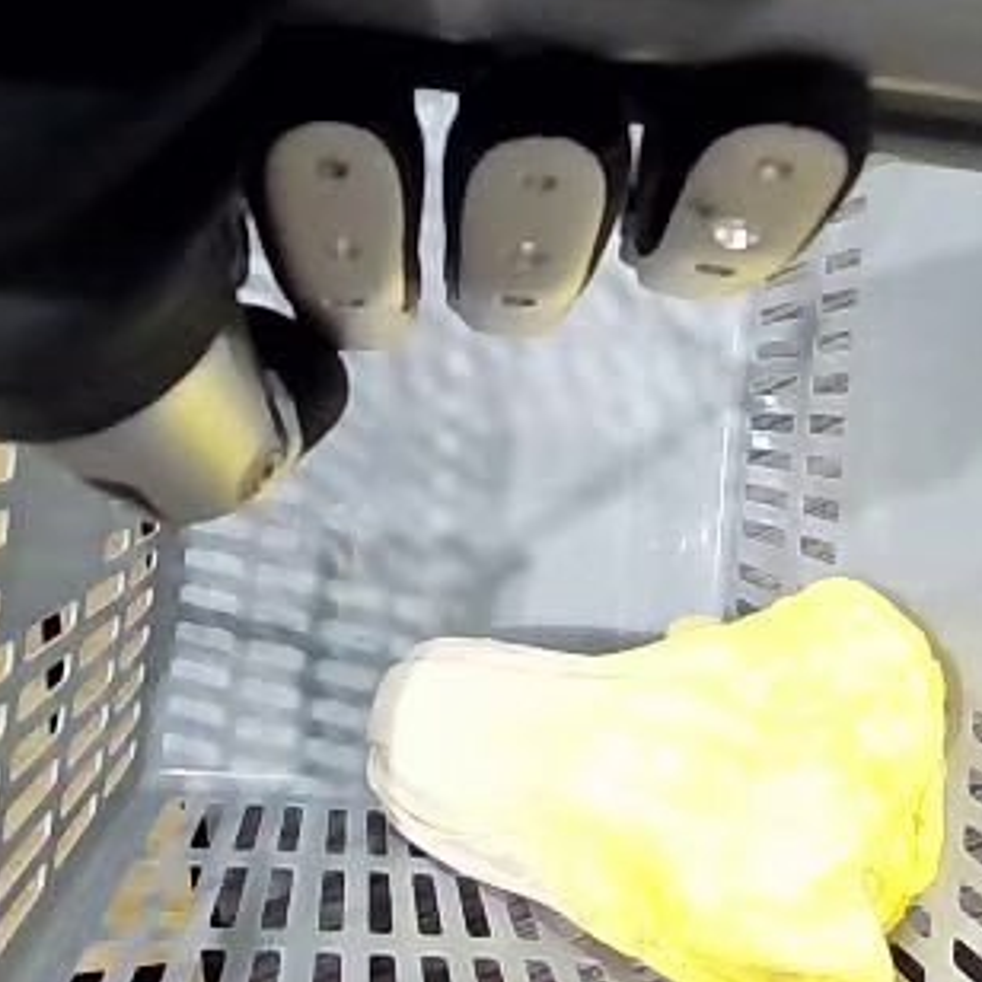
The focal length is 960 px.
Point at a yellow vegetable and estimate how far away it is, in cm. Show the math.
Location: (712, 763)
Edges: (397, 820), (938, 838)
Size in pixels = sqrt((938 - 397)^2 + (838 - 820)^2) = 541 px
Real size: about 15.3 cm
Distance = focal length * real size / size in pixels = 960 * 15.3 / 541 = 27.1 cm
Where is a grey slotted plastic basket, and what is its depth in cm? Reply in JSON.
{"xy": [94, 859], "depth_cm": 26.9}
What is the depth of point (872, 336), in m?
0.276
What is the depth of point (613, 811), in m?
0.270
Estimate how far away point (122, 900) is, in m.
0.267
